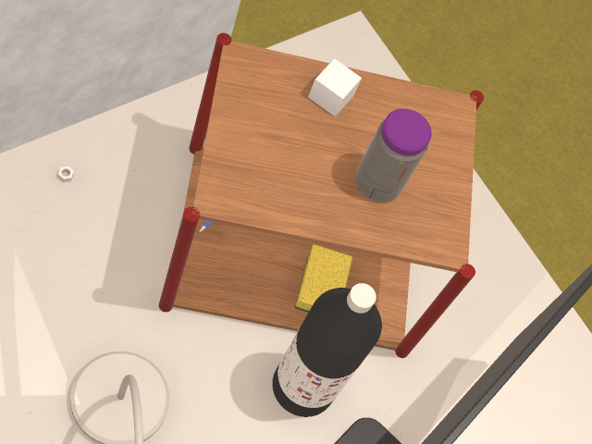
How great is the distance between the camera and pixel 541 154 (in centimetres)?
266.2

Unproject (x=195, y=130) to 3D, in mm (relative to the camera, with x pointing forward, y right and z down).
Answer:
(1646, -143, -130)

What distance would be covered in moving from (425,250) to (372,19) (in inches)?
57.02

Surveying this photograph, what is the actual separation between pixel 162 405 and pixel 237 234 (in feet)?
0.915

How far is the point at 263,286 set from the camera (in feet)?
5.293

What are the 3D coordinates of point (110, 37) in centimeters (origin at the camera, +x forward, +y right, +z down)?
(211.9, -34.0, -33.9)

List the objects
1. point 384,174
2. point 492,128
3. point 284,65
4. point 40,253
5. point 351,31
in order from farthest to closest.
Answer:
point 492,128, point 351,31, point 40,253, point 284,65, point 384,174

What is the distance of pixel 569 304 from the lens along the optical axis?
1.163 metres

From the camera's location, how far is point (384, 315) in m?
1.632

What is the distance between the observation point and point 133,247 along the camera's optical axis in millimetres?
1609

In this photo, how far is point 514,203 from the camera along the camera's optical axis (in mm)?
2586

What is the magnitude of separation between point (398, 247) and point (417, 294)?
0.305 m

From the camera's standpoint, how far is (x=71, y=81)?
217.7 cm

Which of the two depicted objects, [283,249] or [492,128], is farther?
[492,128]

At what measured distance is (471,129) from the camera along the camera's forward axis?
4.855 ft

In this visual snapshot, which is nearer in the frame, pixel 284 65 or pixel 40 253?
pixel 284 65

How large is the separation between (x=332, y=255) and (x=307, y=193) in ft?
0.837

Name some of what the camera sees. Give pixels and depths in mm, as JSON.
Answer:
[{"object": "sponge", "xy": [322, 275], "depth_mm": 1607}, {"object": "jar", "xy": [393, 154], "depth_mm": 1306}]
